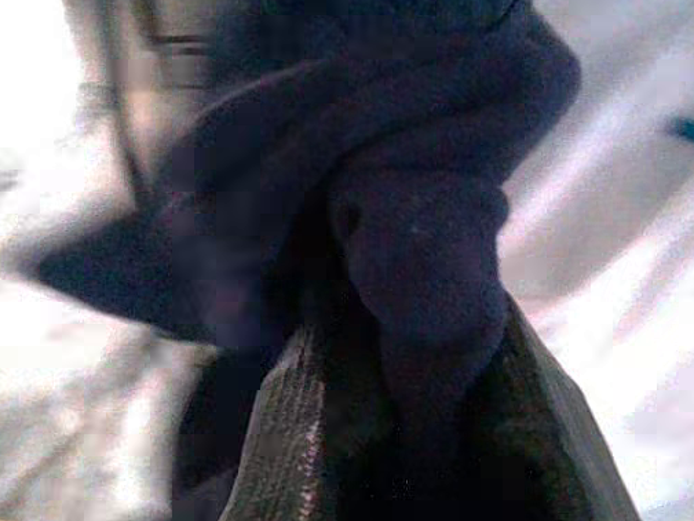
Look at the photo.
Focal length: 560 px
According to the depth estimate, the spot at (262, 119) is 2.8 inches from the camera.
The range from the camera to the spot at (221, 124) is 2.9 inches.
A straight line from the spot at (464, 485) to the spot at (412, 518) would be 0.3 inches long.
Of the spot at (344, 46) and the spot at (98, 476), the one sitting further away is the spot at (98, 476).
